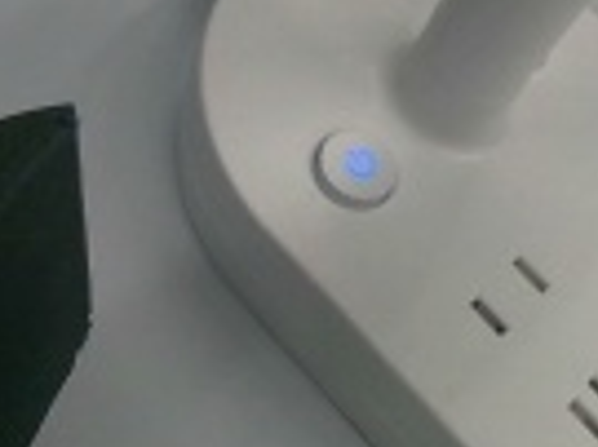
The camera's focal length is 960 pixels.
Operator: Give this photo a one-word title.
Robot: Button
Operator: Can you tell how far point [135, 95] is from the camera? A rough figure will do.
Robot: 21 centimeters.
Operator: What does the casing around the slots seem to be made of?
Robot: Pale plastic
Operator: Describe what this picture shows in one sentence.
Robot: A blurry close-up shows a pale device base with a round button that glows blue, a thick post rising from it, a few narrow slots, and a dark object at the left edge.
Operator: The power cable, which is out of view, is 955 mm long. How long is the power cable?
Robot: 955 mm
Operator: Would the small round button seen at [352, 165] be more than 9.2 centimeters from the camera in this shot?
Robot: Yes.
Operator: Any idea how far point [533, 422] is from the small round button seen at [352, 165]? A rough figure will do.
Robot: 5 centimeters.
